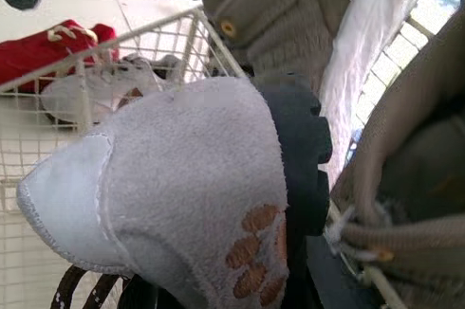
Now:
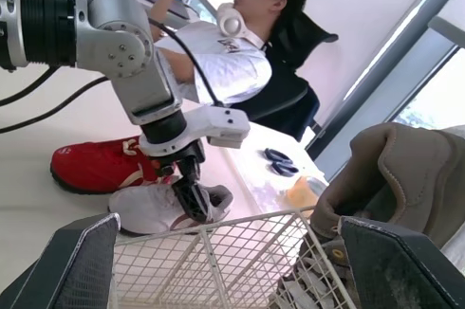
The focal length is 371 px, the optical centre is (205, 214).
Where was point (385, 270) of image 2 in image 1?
on the gripper
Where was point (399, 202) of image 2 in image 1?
out of view
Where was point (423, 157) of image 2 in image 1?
out of view
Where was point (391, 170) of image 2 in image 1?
out of view
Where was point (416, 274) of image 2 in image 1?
on the gripper
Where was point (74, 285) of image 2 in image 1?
on the gripper
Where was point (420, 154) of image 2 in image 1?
out of view
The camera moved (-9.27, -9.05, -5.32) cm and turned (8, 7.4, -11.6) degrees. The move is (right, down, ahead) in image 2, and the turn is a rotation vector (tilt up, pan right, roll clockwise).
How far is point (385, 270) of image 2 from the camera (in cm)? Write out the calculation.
In image 1: it moves with the camera, so can't triangulate
Depth ≈ 7.8 cm
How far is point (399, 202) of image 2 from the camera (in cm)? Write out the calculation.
In image 1: out of view, so can't triangulate
Depth ≈ 23.5 cm
